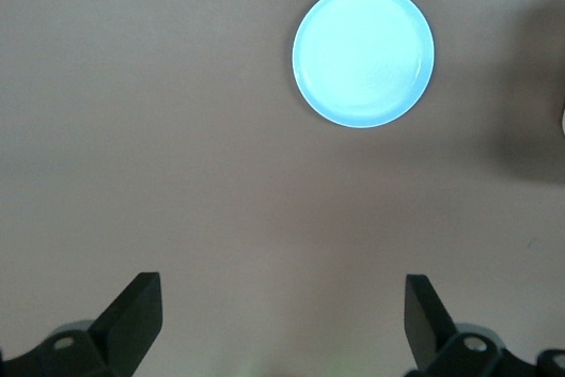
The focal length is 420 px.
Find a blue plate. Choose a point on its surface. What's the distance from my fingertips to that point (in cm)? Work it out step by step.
Where the fingertips would meet: at (282, 297), depth ≈ 16.4 cm
Blue plate: at (363, 43), depth ≈ 55.4 cm
Ahead = object depth - fingertip depth = 55.4 - 16.4 = 39.0 cm
Right of the fingertips ≈ 8.4 cm
Down from the fingertips ≈ -19.3 cm
Total distance = sqrt(ahead^2 + right^2 + down^2) = sqrt(39.0^2 + 8.4^2 + (-19.3)^2) = 44.3 cm
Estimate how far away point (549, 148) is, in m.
0.592
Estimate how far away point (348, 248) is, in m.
0.632
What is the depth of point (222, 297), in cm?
65.4
